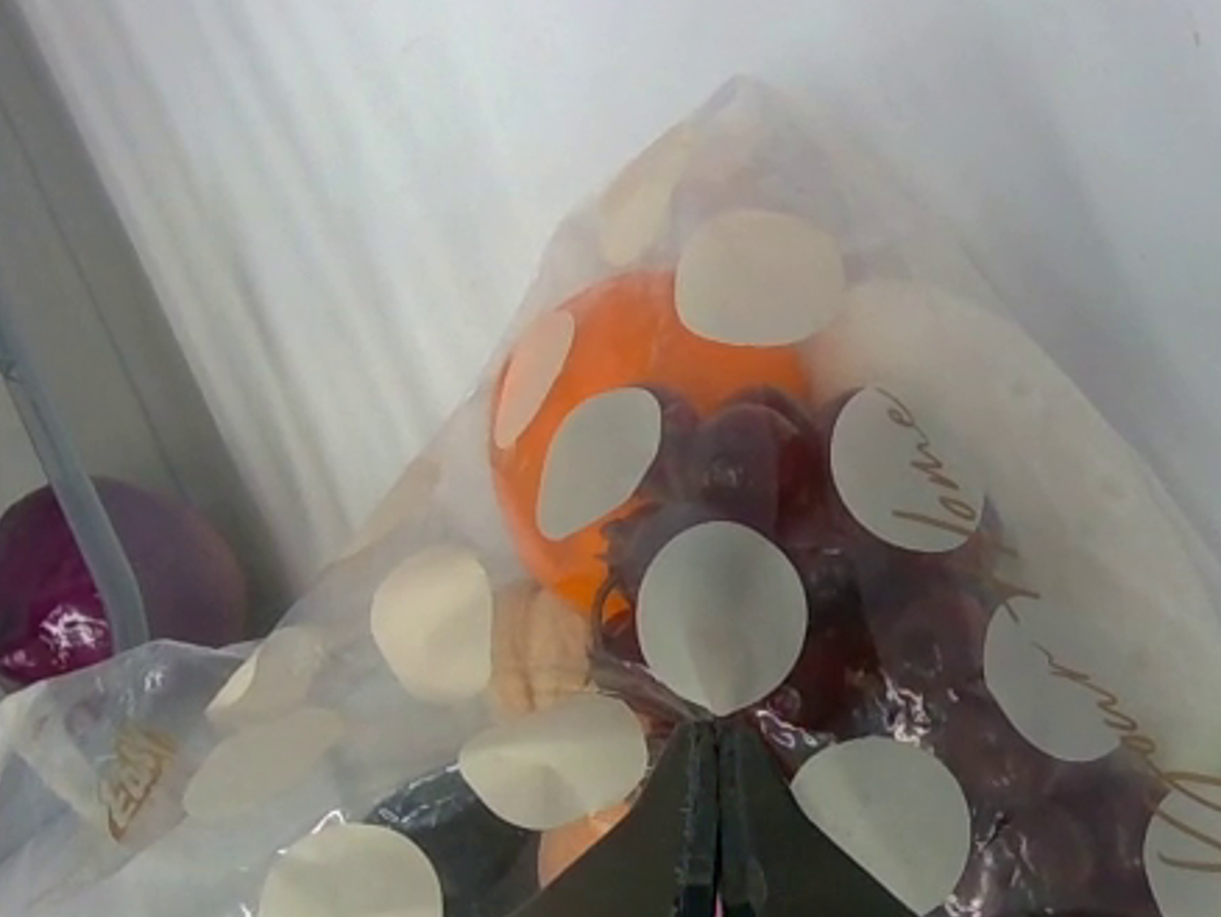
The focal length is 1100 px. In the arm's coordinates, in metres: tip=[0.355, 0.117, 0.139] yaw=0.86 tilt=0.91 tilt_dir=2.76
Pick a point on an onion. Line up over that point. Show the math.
Onion: at (40, 625)
Going straight down, the gripper lands at: (929, 677)
Error right in the picture ≈ -0.229 m
Error up in the picture ≈ 0.014 m
Picture right, in the arm's axes = (cos(yaw), sin(yaw)) = (cos(0.86), sin(0.86)) = (0.652, 0.758)
Picture up, in the arm's axes = (-sin(yaw), cos(yaw)) = (-0.758, 0.652)
Move = error right × picture right + error up × picture up = -0.229 × (0.652, 0.758) + 0.014 × (-0.758, 0.652) = (-0.160, -0.164) m
New position = tip + move = (0.355, 0.117) + (-0.160, -0.164) = (0.195, -0.047) m
Distance to move = √((-0.160)² + (-0.164)²) = 0.229 m
Lined up before the move (within 0.02 m)? 0.229 ≥ 0.02, so no
